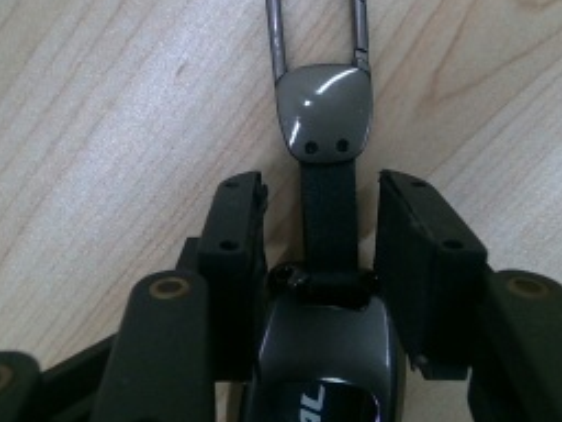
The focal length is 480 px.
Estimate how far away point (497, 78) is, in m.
0.109
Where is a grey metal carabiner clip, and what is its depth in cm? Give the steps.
Pixel: (326, 91)
Opposite edges: (273, 65), (367, 58)
Apparent size = √((367 - 273)² + (65 - 58)²) = 94 px
True size ≈ 2.1 cm
Depth = focal length · true size / apparent size = 480 · 2.1 / 94 = 10.7 cm
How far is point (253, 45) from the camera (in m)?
0.109
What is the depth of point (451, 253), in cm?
7.0
